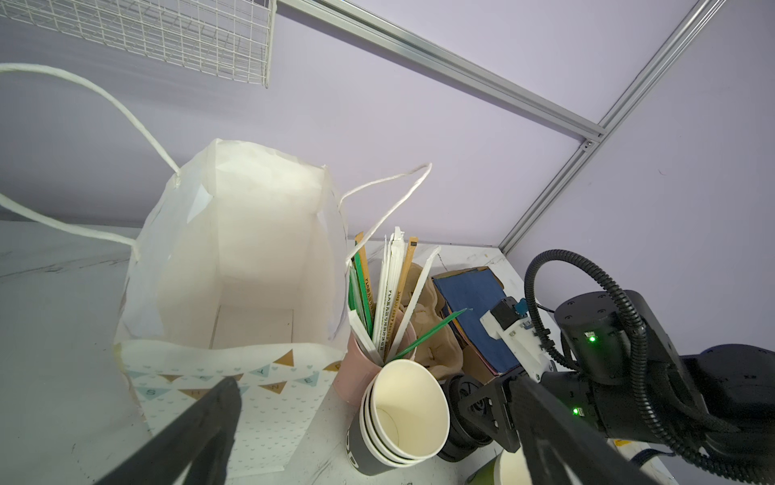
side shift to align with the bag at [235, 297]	Left 22.7 centimeters.
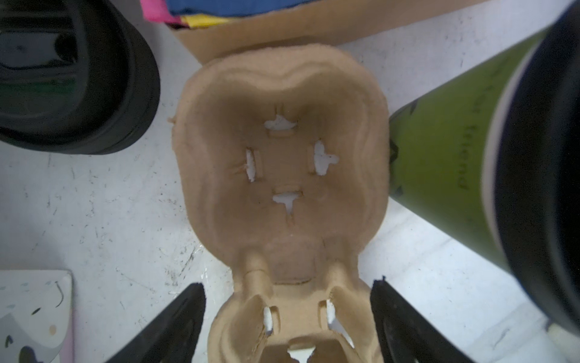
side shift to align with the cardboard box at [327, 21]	Right 2.0 centimeters.
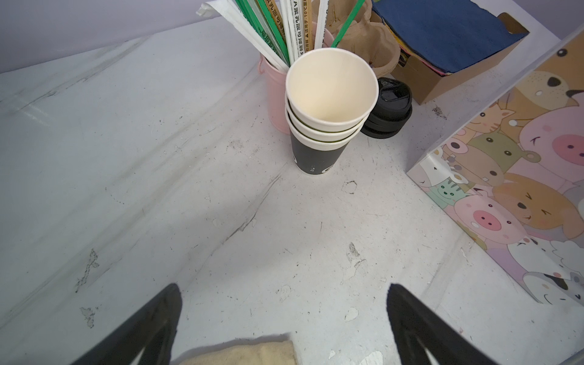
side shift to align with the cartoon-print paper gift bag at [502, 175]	Right 21.6 centimeters.
